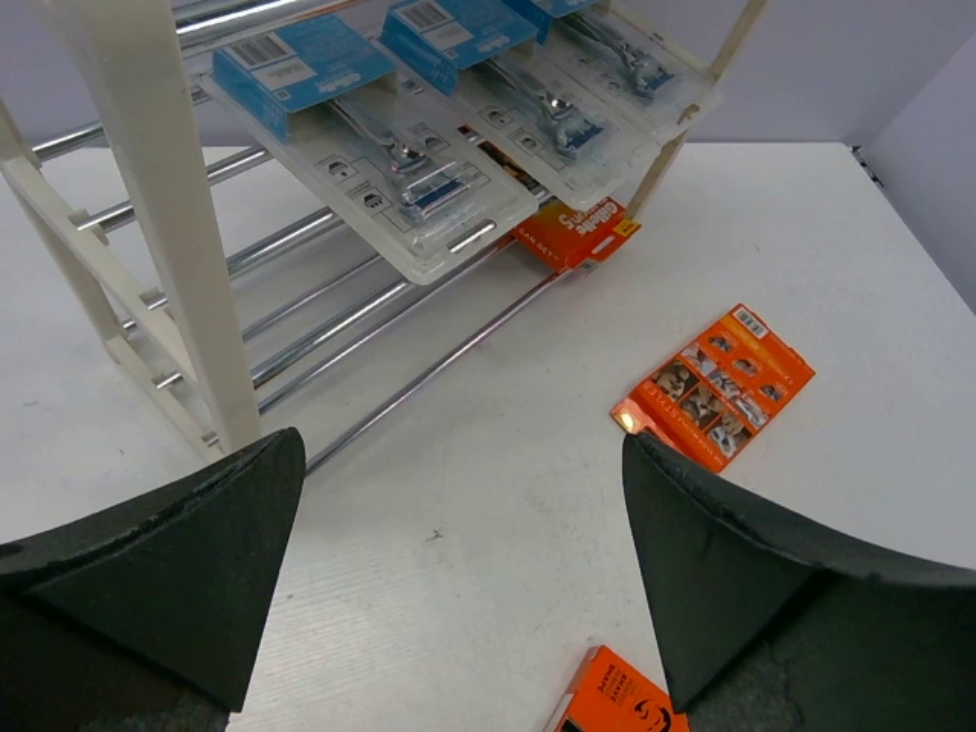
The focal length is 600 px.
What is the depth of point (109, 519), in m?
0.088
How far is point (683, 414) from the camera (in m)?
0.511
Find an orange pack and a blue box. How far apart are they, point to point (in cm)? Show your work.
Orange pack: pixel (720, 389), depth ≈ 53.3 cm
Blue box: pixel (282, 72), depth ≈ 32.9 cm
Offset in the image plane ≈ 36.9 cm
Depth offset = 53.3 - 32.9 = 20.4 cm
Distance = √(offset in the image plane² + depth offset²) = √(36.9² + 20.4²) = 42.2 cm
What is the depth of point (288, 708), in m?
0.364
